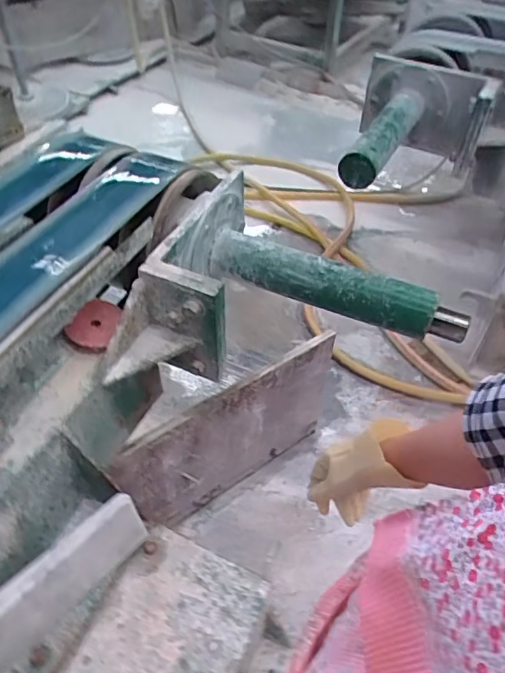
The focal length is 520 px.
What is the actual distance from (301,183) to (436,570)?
2135mm

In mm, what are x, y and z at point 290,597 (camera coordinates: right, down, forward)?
(84, 574, 1136)

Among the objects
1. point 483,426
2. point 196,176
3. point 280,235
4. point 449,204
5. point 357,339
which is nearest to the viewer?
point 483,426

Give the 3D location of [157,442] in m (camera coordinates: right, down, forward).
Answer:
(-0.178, 0.199, 0.973)

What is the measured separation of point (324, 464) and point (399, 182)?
206.7 cm

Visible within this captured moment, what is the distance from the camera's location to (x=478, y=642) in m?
0.185

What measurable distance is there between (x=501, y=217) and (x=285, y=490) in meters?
1.661

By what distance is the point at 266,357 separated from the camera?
1653mm

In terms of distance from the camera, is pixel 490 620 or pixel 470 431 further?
pixel 470 431

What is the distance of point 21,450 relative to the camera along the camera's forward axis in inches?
27.84

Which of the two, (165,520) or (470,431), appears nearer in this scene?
(470,431)

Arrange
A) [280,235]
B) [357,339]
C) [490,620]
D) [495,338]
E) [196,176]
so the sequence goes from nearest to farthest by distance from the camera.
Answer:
[490,620], [196,176], [495,338], [357,339], [280,235]

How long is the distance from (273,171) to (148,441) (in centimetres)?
152.9

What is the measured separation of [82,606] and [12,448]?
0.858ft

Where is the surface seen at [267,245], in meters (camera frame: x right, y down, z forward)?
(0.027, -0.162, 0.926)

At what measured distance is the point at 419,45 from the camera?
52.87 inches

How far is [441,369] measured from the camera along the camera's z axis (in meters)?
1.629

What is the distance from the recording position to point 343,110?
2494 mm

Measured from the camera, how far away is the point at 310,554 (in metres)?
1.210

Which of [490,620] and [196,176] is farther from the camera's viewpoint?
[196,176]

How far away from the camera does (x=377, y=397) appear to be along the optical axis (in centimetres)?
155.0

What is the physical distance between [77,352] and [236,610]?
1.539 feet

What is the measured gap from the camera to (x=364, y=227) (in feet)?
6.705
